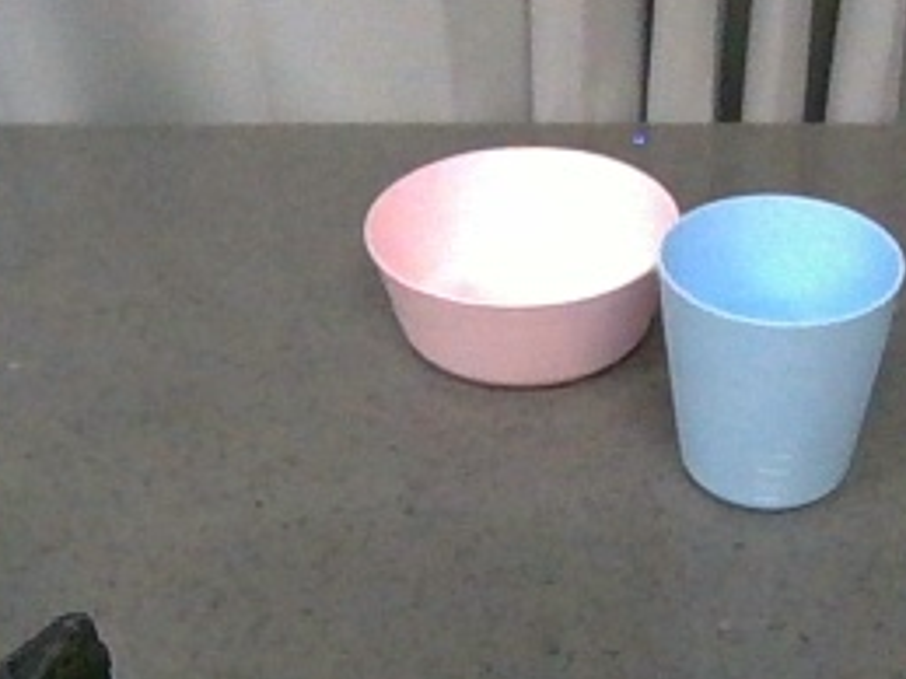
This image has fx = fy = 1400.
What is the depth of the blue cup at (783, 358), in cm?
46.7
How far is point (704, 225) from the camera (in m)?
0.464
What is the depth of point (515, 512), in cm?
46.5
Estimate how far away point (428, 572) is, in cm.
44.1
